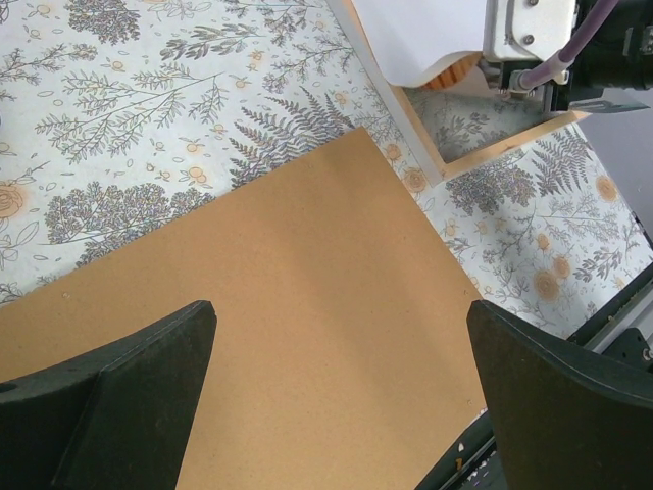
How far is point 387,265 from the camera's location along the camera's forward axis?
1.413 feet

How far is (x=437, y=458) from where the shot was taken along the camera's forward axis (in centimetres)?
38.9

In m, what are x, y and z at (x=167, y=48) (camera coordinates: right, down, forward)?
(-0.148, -0.184, 0.420)

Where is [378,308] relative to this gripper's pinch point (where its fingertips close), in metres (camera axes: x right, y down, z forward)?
(0.043, 0.040, 0.265)

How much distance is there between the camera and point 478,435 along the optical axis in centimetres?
41.7

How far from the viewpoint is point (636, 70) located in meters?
0.266

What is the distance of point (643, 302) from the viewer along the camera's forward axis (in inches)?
22.05

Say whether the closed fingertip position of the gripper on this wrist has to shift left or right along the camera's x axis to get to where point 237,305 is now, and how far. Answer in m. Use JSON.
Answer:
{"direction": "left", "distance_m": 0.080}

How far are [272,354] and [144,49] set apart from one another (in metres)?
0.300

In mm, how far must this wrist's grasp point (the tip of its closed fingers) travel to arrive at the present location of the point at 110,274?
256

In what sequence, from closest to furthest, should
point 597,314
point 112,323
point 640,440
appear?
point 640,440 → point 112,323 → point 597,314

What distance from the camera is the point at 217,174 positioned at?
400mm

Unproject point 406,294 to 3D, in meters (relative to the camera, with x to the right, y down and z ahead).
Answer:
(0.080, 0.049, 0.429)

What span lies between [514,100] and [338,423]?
479 mm

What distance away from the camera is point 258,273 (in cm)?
38.3

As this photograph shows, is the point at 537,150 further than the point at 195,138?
Yes

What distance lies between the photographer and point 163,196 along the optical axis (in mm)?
376

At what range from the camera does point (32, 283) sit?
323 millimetres

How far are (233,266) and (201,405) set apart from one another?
4.43 inches

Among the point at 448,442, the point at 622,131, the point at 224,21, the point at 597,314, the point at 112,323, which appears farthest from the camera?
the point at 622,131

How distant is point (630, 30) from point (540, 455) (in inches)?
11.12

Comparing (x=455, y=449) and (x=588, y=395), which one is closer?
(x=588, y=395)

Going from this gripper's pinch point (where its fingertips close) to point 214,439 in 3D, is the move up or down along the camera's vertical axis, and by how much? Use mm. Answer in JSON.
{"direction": "down", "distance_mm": 126}

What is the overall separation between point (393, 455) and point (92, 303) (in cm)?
27.4

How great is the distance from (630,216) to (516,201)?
22.2 cm

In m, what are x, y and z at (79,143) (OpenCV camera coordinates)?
(-0.199, -0.082, 0.364)

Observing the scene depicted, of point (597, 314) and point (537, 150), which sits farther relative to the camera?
point (537, 150)
